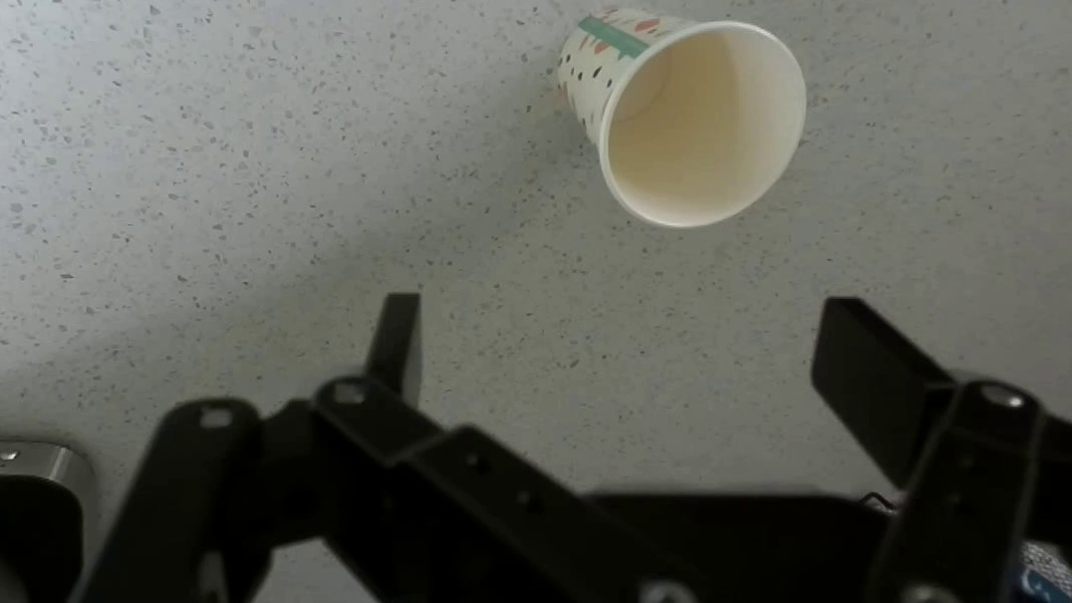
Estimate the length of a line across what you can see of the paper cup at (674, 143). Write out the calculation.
Physical span ≈ 8.6 cm
Edges: (664, 227), (689, 22)
Span in pixels = √((689 − 664)² + (227 − 22)²) = 207 px
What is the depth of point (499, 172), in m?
0.413
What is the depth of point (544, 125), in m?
0.406
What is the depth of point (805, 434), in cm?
56.6
